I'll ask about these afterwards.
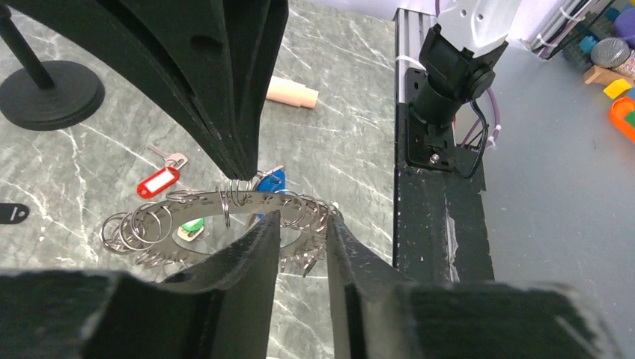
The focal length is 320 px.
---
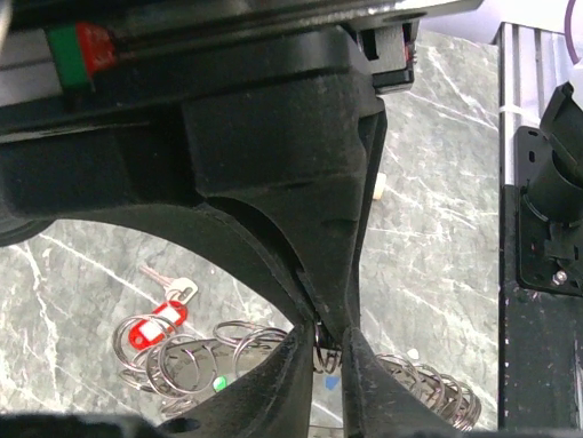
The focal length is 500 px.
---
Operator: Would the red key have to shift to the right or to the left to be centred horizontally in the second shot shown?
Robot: right
